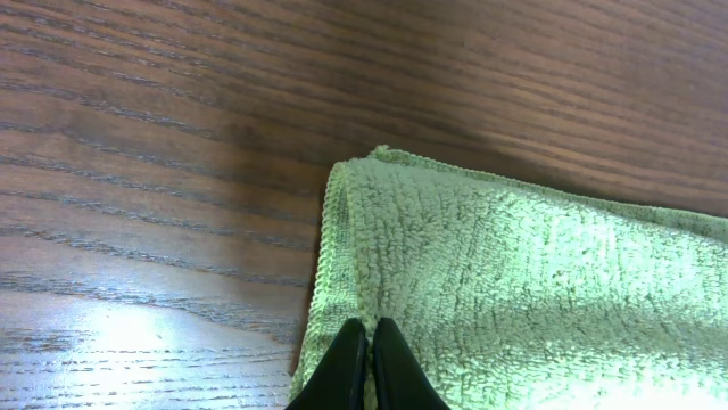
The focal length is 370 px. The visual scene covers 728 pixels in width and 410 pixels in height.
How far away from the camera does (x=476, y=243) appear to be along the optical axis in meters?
0.14

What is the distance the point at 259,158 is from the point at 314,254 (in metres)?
0.04

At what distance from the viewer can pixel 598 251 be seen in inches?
6.36

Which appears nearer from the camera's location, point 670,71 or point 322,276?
point 322,276

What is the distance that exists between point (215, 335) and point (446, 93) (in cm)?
13.0

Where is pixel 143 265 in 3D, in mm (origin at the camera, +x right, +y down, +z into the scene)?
(-75, 20, 124)

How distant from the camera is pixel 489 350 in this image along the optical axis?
13.6cm

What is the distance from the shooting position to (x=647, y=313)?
0.16 meters

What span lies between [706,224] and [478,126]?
15.2cm

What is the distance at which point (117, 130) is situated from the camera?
11.8 cm

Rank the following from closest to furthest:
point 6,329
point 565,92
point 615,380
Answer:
point 6,329 → point 615,380 → point 565,92

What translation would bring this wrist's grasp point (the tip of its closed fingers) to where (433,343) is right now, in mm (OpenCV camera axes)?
(25, 15, 36)

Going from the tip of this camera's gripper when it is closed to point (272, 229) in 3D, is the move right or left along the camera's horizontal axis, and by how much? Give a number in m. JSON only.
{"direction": "left", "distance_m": 0.034}

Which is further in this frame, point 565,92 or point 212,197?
point 565,92

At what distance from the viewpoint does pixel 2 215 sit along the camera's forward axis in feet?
0.36

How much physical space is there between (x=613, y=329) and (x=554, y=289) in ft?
0.10

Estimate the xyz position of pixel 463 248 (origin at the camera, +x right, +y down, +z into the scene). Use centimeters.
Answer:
(3.7, 1.6, 14.1)

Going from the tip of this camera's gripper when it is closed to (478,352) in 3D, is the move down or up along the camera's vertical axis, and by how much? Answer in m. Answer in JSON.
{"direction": "down", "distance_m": 0.020}

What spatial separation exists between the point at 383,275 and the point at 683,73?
0.20 metres

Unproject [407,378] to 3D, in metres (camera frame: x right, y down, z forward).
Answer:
(0.007, 0.029, 0.063)

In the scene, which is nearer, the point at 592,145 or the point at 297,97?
the point at 297,97

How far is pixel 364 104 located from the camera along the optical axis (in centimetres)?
14.3

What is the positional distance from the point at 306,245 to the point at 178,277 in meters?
0.05

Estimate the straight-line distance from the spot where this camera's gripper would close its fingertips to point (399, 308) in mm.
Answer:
34

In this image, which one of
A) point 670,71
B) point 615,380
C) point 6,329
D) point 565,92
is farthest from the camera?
point 670,71

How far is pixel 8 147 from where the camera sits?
0.11 metres

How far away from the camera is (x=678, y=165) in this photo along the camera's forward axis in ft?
0.67
